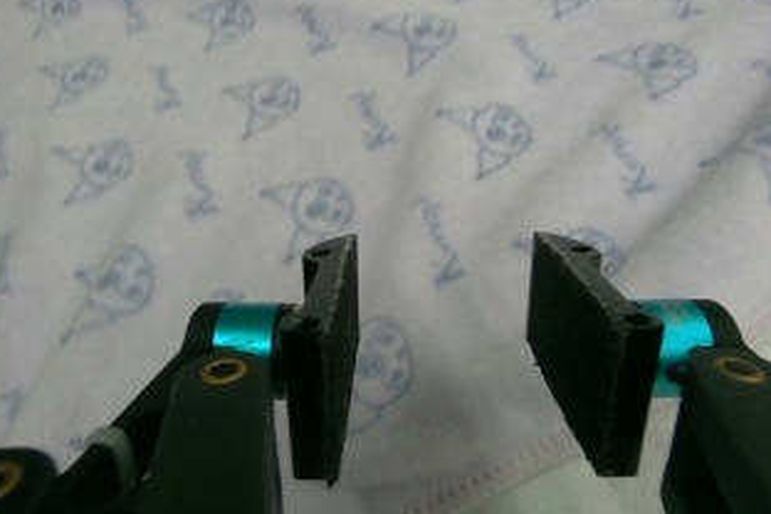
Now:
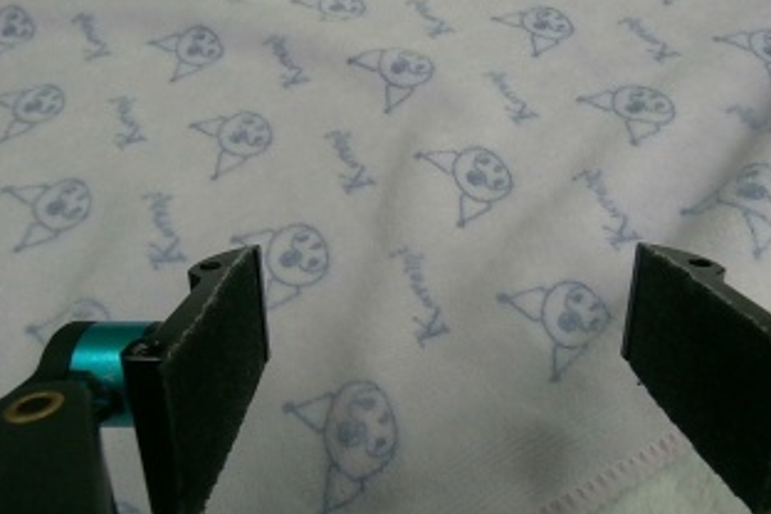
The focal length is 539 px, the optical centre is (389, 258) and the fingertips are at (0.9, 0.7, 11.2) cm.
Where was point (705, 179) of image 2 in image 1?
[725, 131]
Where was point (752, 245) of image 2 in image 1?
[768, 191]
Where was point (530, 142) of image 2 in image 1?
[549, 99]
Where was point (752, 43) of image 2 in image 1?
out of view
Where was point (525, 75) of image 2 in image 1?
[546, 36]
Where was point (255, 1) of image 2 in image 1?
out of view
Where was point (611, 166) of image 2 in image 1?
[629, 121]
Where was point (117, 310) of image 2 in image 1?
[156, 255]
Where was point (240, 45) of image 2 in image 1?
[270, 15]
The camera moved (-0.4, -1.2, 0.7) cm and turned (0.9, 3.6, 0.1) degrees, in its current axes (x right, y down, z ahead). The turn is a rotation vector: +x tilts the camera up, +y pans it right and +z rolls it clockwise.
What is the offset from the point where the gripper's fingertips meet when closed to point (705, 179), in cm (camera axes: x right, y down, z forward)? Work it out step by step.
Same point in image 1: (725, 131)
Lens distortion: small
Corrected for the turn = (725, 131) rotated by (-0.9, -3.6, -0.1) degrees = (678, 144)
Parallax in y = 144 - 179 = -35 px
Pixels from centre = 144 - 258 = -114 px
Depth = (focal length · move down - pixels from centre · move ahead) / parallax = (539 · (-1.2) - (-114) · 0.7) / (-35) = (-646.8 - (-79.8)) / (-35) = -567 / (-35) = 16.2 cm
Right of the camera = (x - centre x) · depth / focal length = (705 - 389) · 16.2 / 539 = 9.5 cm
Down from the camera = (y - centre y) · depth / focal length = (179 - 258) · 16.2 / 539 = -2.4 cm
Offset = (right, down, depth) - fingertips = (9.5, -2.4, 16.2) - (0.9, 0.7, 11.2) = (8.6, -3.1, 5.0) cm
Would closing now pinch that exact spot? no
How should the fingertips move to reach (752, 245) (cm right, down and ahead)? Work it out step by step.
Same point in image 1: (768, 191)
Lens distortion: small
Corrected for the turn = (768, 191) rotated by (-0.9, -3.6, -0.1) degrees = (719, 202)
Parallax in y = 202 - 245 = -43 px
Pixels from centre = 202 - 258 = -56 px
Depth = (focal length · move down - pixels from centre · move ahead) / parallax = (539 · (-1.2) - (-56) · 0.7) / (-43) = (-646.8 - (-39.2)) / (-43) = -607.6 / (-43) = 14.1 cm
Right of the camera = (x - centre x) · depth / focal length = (752 - 389) · 14.1 / 539 = 9.5 cm
Down from the camera = (y - centre y) · depth / focal length = (245 - 258) · 14.1 / 539 = -0.3 cm
Offset = (right, down, depth) - fingertips = (9.5, -0.3, 14.1) - (0.9, 0.7, 11.2) = (8.6, -1.0, 2.9) cm
Would closing now pinch that exact spot? no
